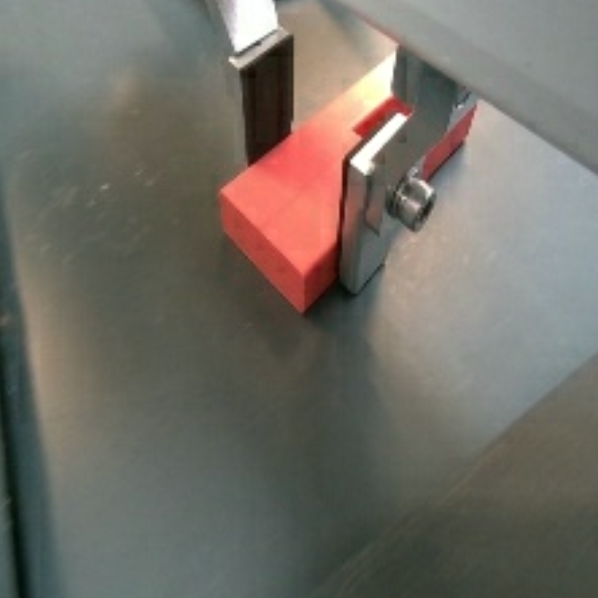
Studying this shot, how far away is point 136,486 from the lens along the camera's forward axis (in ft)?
0.353

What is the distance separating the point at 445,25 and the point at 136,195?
12.5 centimetres

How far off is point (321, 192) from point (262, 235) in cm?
2.3

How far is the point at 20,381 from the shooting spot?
12.0cm

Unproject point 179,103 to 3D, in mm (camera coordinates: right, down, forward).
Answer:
(-54, -66, 185)

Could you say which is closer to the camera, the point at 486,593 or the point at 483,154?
the point at 486,593

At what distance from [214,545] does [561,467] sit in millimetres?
79

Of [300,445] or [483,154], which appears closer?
[300,445]

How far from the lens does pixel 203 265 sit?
0.468 feet

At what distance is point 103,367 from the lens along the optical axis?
0.123 m

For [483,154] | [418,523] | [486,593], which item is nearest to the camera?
[486,593]

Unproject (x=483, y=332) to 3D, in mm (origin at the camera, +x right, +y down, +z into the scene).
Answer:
(58, 8, 133)

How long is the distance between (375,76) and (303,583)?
14.1 centimetres

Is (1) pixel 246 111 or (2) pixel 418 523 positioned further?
(1) pixel 246 111

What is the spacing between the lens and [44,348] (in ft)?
0.412

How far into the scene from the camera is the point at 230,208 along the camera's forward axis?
13.8 centimetres

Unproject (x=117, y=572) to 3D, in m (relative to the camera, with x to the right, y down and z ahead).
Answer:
(-0.043, 0.049, 0.098)

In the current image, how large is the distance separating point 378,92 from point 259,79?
0.057 metres

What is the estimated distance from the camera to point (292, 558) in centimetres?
10.1

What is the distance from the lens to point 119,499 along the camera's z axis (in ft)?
0.347

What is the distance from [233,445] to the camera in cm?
11.3

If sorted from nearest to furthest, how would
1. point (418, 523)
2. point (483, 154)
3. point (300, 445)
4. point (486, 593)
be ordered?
point (486, 593), point (418, 523), point (300, 445), point (483, 154)
